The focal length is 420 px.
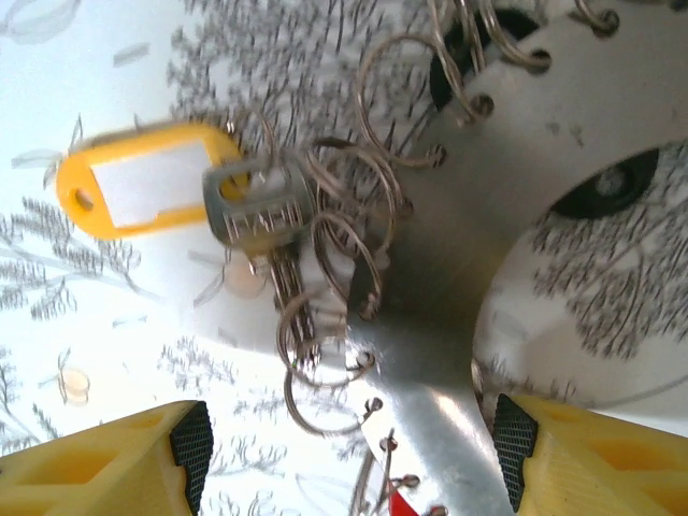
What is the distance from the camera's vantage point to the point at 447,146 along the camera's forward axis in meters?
0.081

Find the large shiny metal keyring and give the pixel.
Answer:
(452,301)

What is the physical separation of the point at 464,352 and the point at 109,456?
6.9 centimetres

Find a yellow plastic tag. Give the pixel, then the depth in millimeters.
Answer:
(140, 188), 101 millimeters

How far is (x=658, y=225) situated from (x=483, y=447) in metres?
0.060

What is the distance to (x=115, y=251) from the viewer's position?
108 mm

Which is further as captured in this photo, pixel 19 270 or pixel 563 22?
pixel 19 270

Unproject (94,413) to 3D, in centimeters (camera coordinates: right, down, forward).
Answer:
(-7.6, 4.7, 12.5)

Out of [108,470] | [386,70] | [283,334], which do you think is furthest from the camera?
[283,334]

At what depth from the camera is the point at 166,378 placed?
117 millimetres

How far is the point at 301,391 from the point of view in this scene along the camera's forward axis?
4.34 inches

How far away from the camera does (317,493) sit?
0.119 metres

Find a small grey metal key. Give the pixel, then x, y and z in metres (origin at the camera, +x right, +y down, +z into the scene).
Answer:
(258, 215), at (-0.019, -0.009, 0.090)

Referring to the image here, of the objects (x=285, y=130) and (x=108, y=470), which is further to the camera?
(x=285, y=130)

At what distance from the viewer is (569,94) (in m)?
0.074

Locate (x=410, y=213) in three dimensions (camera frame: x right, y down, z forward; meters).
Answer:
(0.013, -0.009, 0.085)

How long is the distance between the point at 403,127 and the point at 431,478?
0.082 meters

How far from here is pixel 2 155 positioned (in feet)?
0.345

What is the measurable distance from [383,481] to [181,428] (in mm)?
61

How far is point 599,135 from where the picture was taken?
0.074m
